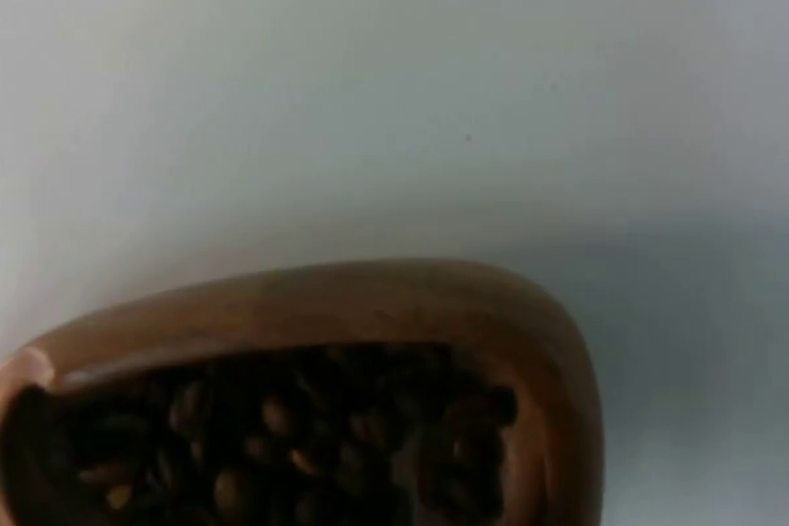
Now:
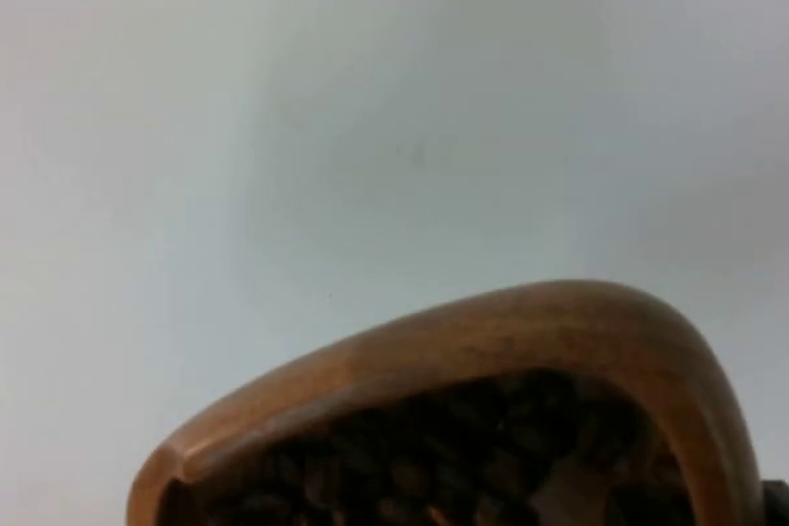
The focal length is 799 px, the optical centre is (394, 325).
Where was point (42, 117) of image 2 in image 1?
out of view
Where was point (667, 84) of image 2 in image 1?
out of view
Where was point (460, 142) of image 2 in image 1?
out of view
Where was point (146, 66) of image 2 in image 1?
out of view
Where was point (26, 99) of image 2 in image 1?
out of view
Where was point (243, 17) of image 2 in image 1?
out of view
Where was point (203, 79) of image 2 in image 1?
out of view
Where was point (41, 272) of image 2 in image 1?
out of view
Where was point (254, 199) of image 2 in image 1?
out of view
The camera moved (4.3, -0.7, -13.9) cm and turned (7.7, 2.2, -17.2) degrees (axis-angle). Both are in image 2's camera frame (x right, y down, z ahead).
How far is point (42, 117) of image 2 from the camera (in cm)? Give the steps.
Same point in image 1: out of view, so can't triangulate
Depth ≈ 26.6 cm
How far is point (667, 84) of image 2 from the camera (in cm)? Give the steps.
Same point in image 1: out of view, so can't triangulate
Depth ≈ 24.4 cm
